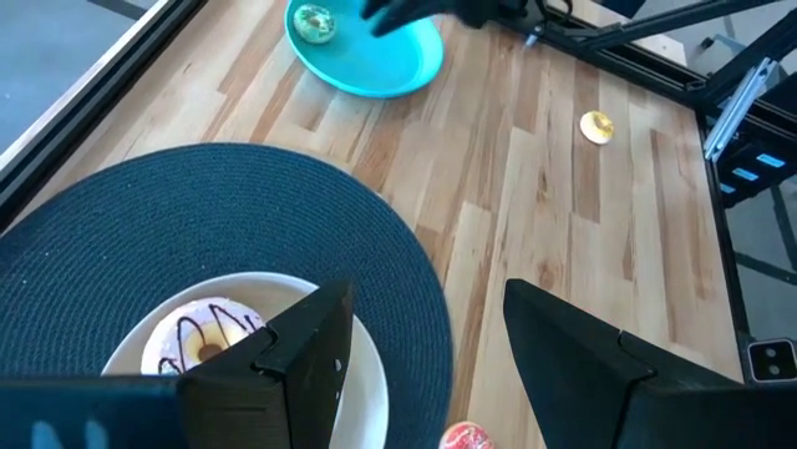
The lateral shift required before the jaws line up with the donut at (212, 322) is 150 mm to the left.
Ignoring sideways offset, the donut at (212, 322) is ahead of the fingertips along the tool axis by 158 mm.
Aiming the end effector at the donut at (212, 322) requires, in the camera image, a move down.
